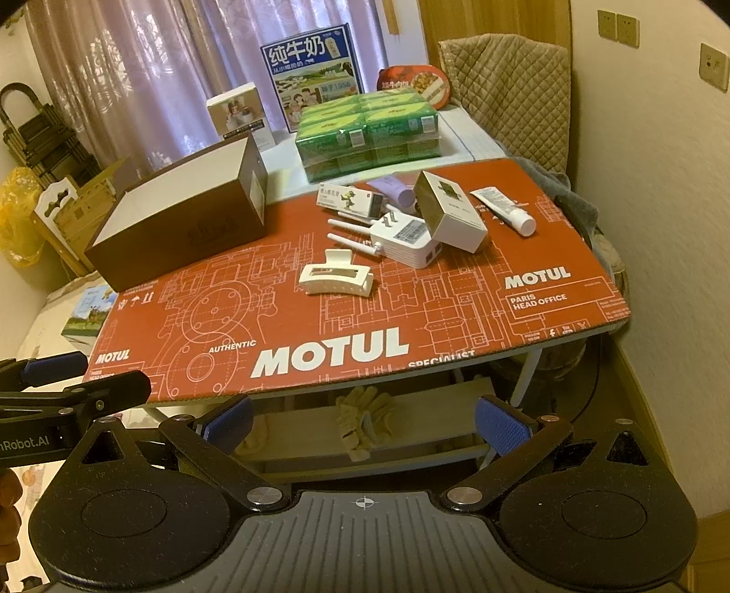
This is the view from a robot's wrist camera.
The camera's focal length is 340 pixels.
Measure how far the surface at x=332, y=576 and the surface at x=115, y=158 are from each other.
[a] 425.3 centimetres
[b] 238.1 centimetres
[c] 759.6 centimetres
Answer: b
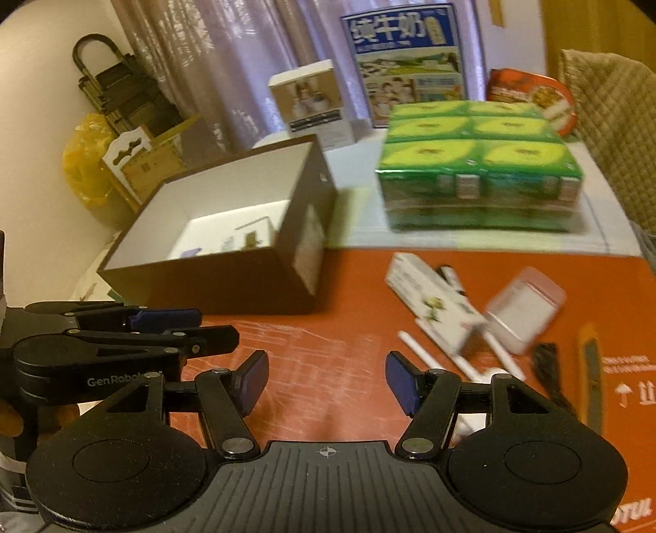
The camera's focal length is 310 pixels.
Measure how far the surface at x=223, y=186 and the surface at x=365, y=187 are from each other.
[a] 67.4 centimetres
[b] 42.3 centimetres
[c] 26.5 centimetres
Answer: c
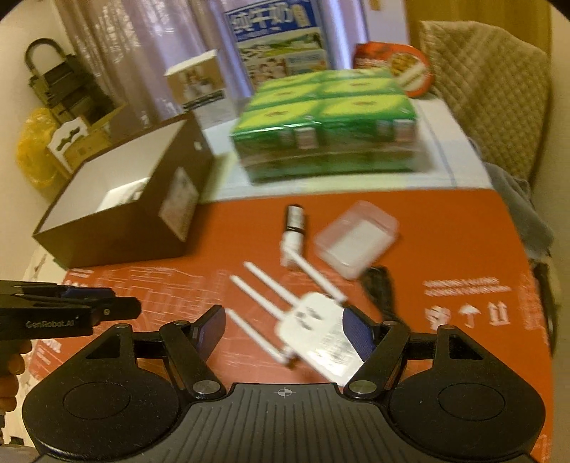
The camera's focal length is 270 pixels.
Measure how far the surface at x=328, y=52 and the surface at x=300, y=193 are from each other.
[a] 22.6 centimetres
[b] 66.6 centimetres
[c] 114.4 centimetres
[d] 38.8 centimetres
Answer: d
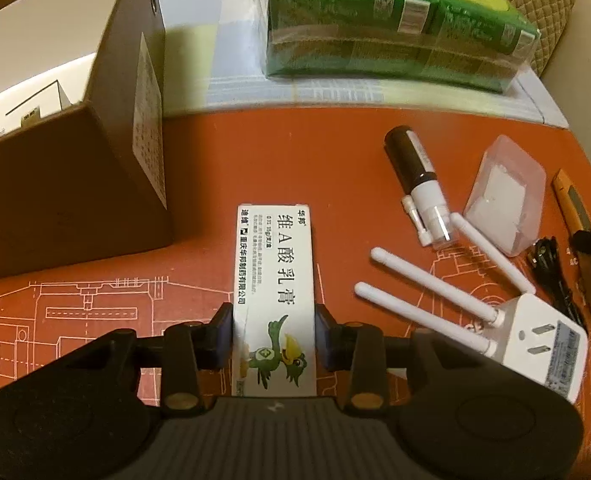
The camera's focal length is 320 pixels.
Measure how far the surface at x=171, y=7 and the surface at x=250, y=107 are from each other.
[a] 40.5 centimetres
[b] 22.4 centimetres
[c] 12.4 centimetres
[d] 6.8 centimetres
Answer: b
